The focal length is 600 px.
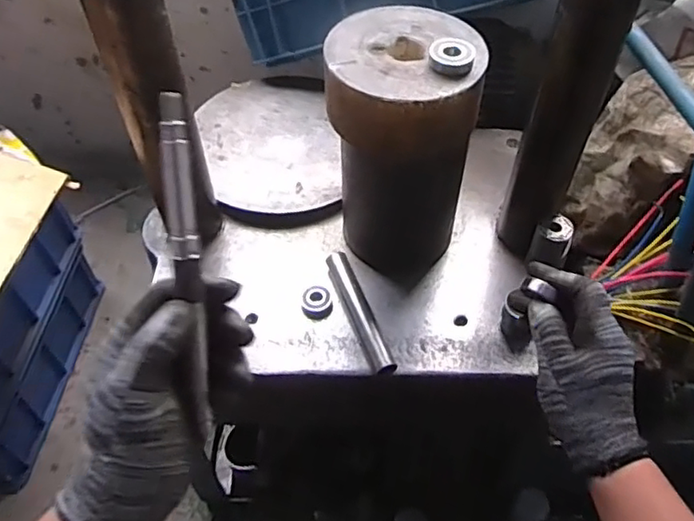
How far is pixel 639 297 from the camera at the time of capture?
2.425ft

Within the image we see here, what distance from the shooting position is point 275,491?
935 mm

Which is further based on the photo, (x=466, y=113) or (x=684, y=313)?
(x=684, y=313)

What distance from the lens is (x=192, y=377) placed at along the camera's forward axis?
39.1 cm

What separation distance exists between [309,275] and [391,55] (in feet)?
0.888

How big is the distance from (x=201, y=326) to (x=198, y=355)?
0.019 meters

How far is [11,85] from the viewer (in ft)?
4.075

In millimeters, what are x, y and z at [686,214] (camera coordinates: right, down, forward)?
(388, -52, 660)

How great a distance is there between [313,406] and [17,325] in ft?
1.519

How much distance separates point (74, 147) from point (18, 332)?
57.3 cm

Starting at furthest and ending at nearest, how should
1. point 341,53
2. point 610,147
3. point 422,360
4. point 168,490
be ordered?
point 610,147
point 422,360
point 341,53
point 168,490

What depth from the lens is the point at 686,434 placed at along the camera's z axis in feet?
2.488

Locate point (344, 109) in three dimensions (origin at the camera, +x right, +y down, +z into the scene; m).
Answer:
(-0.001, -0.134, 0.525)

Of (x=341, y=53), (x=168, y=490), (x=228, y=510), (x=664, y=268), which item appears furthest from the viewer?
(x=228, y=510)

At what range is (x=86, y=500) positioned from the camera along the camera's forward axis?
14.20 inches

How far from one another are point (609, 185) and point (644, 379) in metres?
0.260

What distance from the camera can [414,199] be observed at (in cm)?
62.7

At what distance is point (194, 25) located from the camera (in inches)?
46.72

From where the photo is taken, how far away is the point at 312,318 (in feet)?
2.164

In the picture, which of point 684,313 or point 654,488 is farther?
point 684,313

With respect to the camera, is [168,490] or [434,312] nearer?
[168,490]

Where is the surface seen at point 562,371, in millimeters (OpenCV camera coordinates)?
(166, 84, 461)

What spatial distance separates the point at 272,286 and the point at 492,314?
24.6 cm
